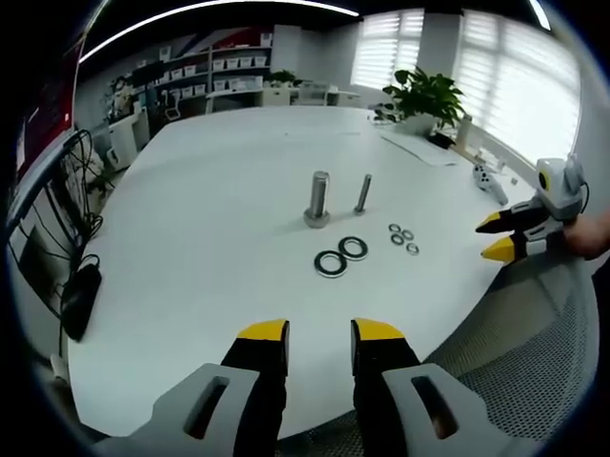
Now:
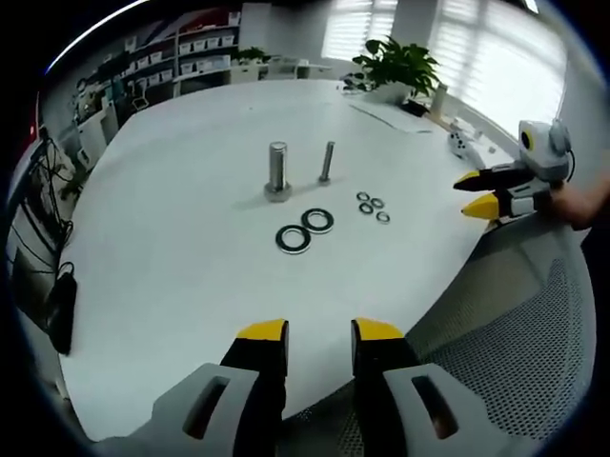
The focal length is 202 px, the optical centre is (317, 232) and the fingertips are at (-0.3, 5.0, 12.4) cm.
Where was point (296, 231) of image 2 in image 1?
[334, 257]
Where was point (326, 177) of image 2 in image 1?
[361, 208]
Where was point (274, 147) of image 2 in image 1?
[318, 176]
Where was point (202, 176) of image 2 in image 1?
[241, 196]
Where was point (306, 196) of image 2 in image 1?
[343, 224]
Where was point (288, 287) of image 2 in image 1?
[323, 308]
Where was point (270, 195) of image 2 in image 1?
[309, 221]
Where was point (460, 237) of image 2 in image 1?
[481, 270]
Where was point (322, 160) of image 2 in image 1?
[359, 192]
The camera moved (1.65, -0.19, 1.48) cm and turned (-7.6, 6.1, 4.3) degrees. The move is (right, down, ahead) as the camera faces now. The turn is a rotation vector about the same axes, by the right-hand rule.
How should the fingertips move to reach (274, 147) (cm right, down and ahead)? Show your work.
Same point in image 1: (318, 176)
Lens distortion: too large to triangulate
Depth ~ 19.2 cm
Right of the camera ~ -4.3 cm
Down from the camera ~ -8.8 cm
Offset = (right, down, depth) - fingertips = (-4.3, -8.8, 19.2) - (-0.3, 5.0, 12.4) = (-4.0, -13.8, 6.8) cm
Is that point where the fingertips would close? no
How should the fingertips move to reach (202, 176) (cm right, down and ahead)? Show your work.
Same point in image 1: (241, 196)
Lens distortion: too large to triangulate
Depth ~ 25.3 cm
Right of the camera ~ -16.7 cm
Down from the camera ~ -8.1 cm
Offset = (right, down, depth) - fingertips = (-16.7, -8.1, 25.3) - (-0.3, 5.0, 12.4) = (-16.4, -13.1, 12.9) cm
Is that point where the fingertips would close? no
